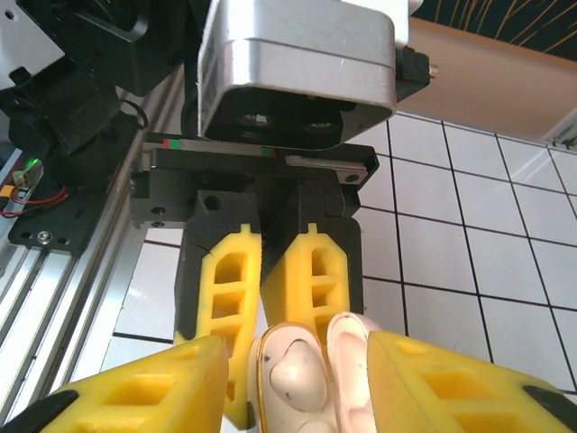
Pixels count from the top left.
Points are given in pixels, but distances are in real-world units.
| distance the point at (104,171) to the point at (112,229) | 6.3 cm |
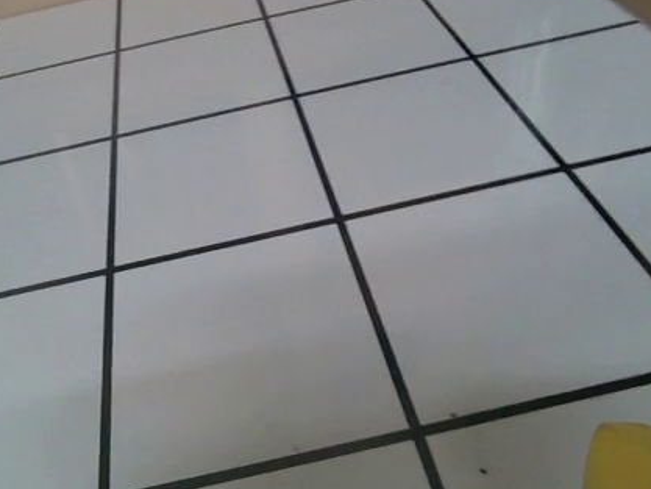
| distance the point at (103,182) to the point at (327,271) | 12.9 cm |
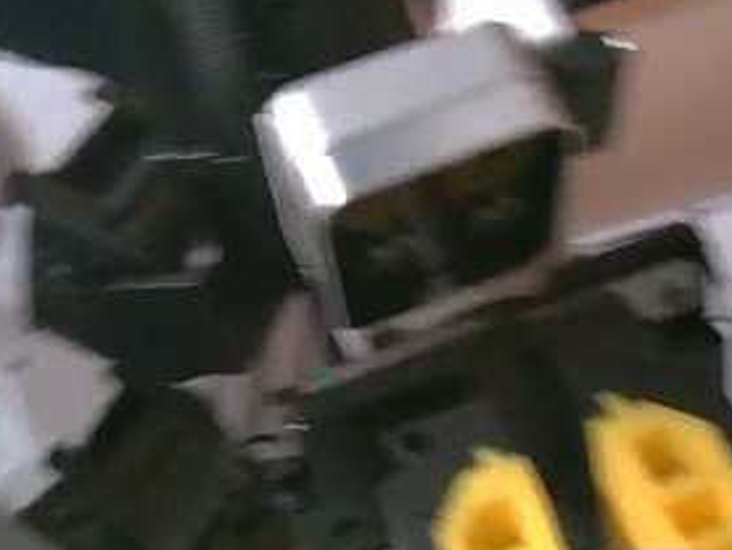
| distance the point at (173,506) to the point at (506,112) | 32.5 cm |
